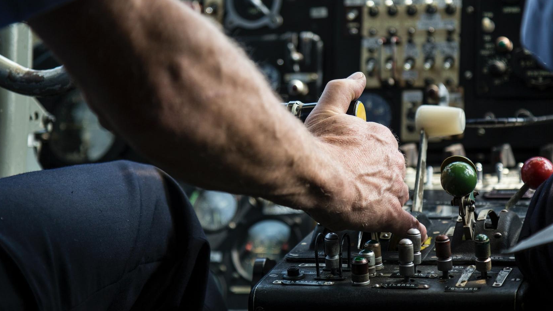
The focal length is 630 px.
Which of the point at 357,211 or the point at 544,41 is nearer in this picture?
the point at 357,211

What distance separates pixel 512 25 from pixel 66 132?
89.0 inches

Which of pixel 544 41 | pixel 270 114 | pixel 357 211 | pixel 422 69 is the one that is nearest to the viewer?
pixel 270 114

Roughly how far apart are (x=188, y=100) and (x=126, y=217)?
330mm

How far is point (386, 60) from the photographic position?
2.94 metres

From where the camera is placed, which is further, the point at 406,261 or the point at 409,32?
the point at 409,32

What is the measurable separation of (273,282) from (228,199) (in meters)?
2.31

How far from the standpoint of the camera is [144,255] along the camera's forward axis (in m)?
0.79

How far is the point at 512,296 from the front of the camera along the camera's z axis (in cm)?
67

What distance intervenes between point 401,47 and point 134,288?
7.91 ft

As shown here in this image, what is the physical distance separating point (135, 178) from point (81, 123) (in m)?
2.61

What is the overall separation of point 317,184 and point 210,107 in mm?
185

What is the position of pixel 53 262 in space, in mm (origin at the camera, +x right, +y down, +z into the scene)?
(-236, 113, 664)

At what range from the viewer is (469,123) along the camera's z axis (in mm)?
1383

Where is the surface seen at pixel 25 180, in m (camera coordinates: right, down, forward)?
(-0.30, 0.03, 0.74)

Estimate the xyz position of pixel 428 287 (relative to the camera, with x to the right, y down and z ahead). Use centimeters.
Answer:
(17, 15, 72)

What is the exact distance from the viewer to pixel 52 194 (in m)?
0.73

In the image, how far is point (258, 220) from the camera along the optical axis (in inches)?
118

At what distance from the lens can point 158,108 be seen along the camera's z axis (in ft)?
1.59

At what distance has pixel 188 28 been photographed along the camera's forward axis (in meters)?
0.49

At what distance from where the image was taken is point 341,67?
303 centimetres

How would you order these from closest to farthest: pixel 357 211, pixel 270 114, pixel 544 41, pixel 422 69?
pixel 270 114 < pixel 357 211 < pixel 544 41 < pixel 422 69

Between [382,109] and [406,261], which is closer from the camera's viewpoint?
[406,261]
